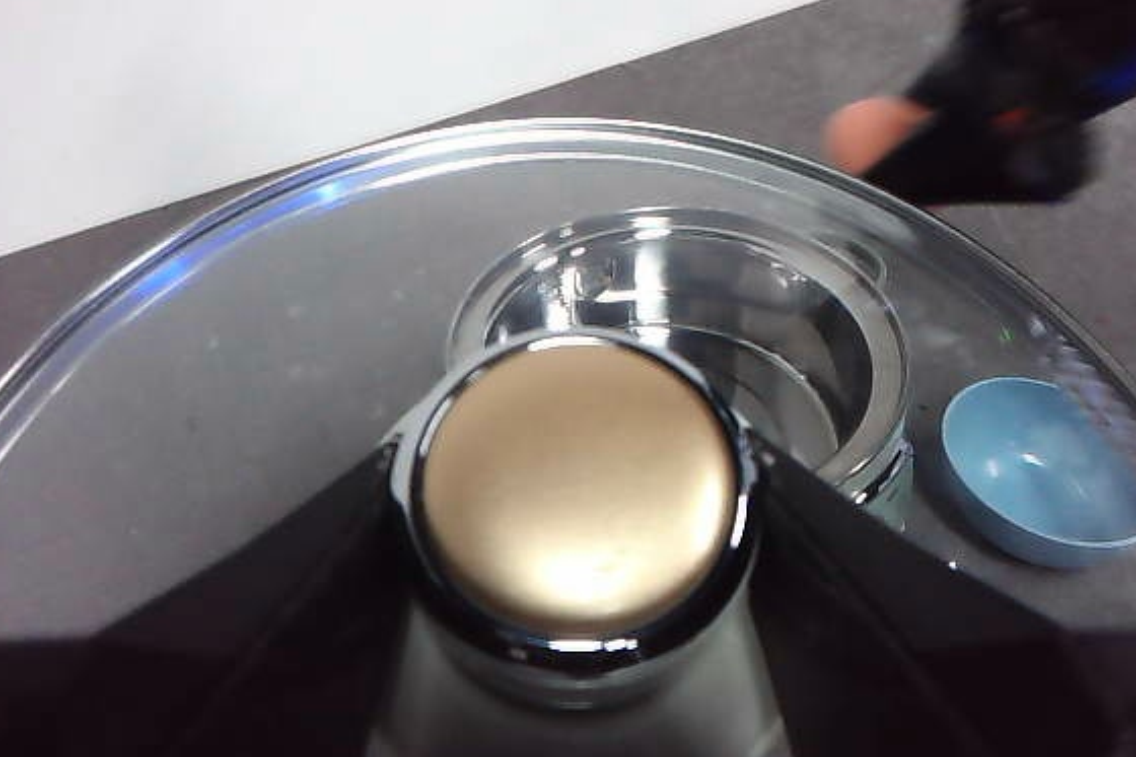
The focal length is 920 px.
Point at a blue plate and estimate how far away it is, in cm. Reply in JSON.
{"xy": [1039, 482], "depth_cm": 53.4}
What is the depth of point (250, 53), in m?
0.812
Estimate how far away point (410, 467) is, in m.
0.107
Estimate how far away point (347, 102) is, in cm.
88.2
